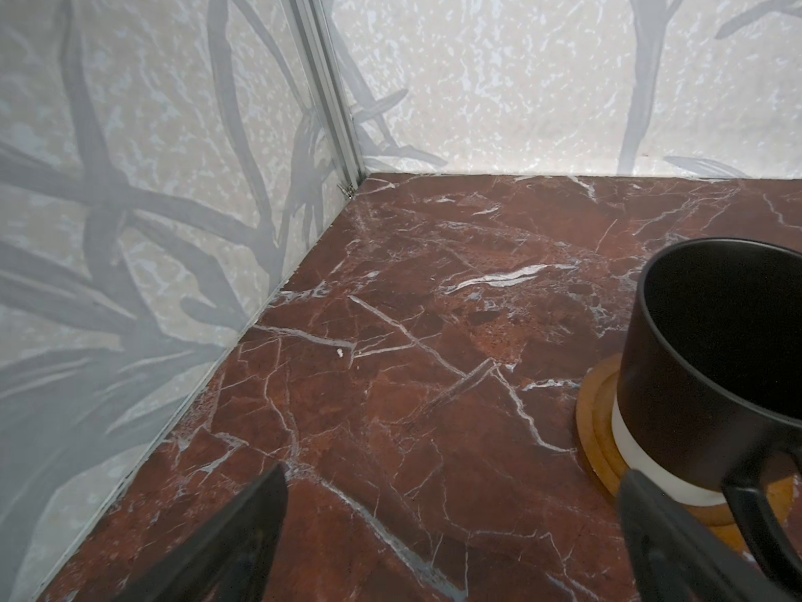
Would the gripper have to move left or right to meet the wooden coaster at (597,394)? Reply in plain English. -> With the gripper as reference, the wooden coaster at (597,394) sits to the right.
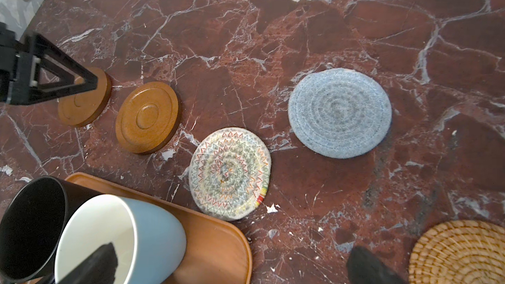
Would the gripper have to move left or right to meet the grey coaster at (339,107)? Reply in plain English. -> With the gripper as reference, the grey coaster at (339,107) sits to the right.
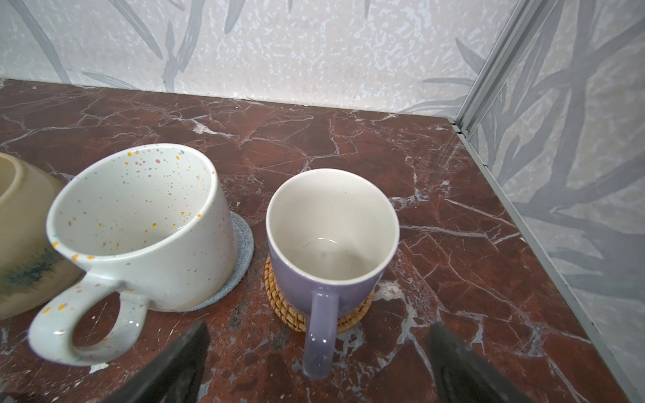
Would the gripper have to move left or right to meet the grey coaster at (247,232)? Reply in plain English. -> With the gripper as reference, the grey coaster at (247,232) sits to the left.
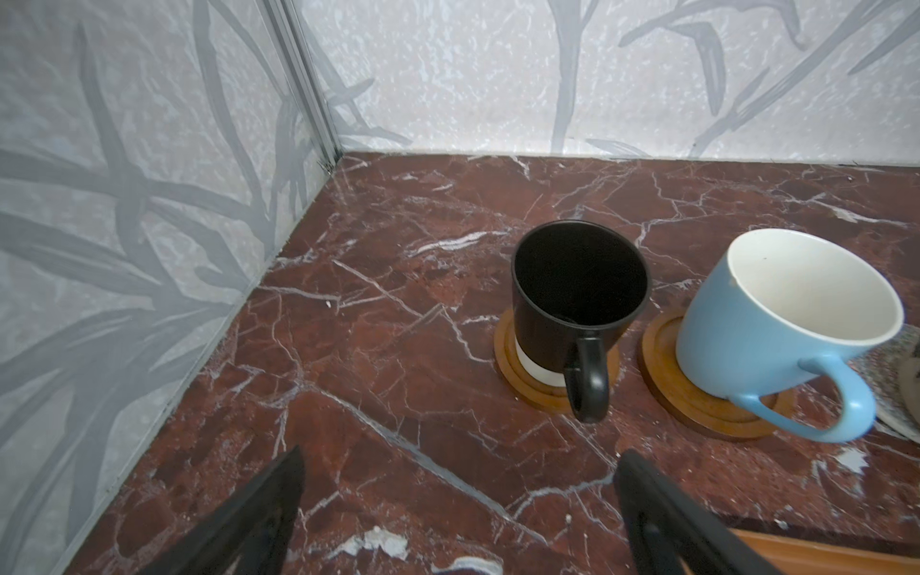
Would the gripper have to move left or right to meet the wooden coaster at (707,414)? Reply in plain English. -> With the gripper as reference, the wooden coaster at (707,414) sits to the right.
